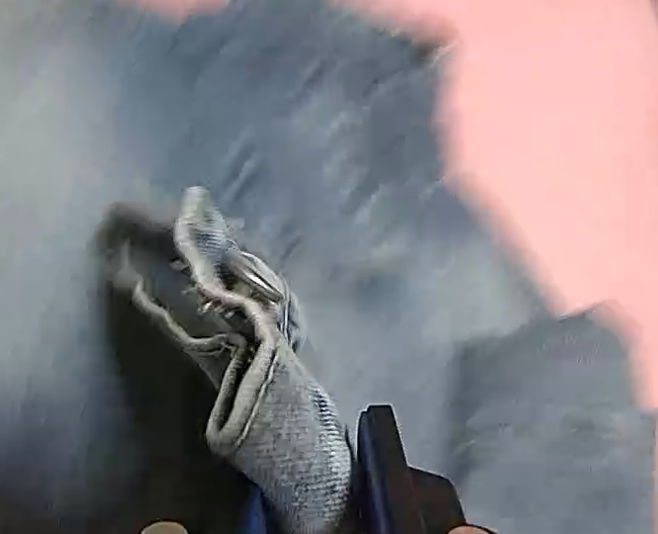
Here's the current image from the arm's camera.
> What depth would a depth sensor at the camera report for pixel column 275, row 241, in centimetres?
24.5cm.
> For the log: distance between pixel column 275, row 241 and pixel column 295, row 226, in centimetres?
1.2cm.
> Estimate how far pixel column 148, row 133 lies from pixel column 108, row 203 in the physical scene. Measure in centimetres.
3.6cm.
